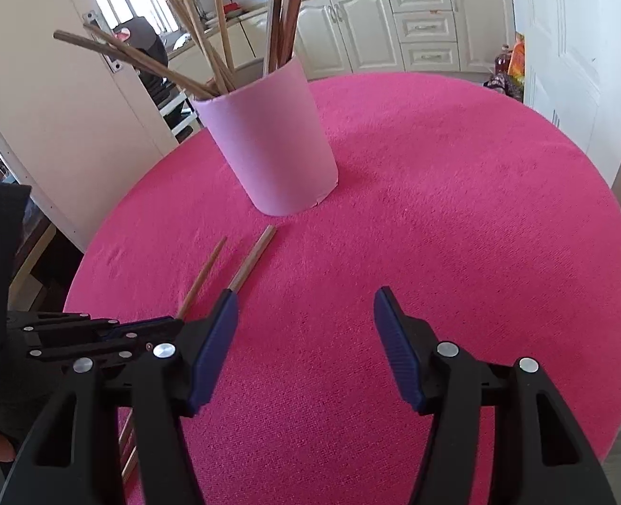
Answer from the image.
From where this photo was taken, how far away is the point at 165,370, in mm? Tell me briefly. 71 mm.
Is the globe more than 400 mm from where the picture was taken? I can't tell, because I don't see any globe.
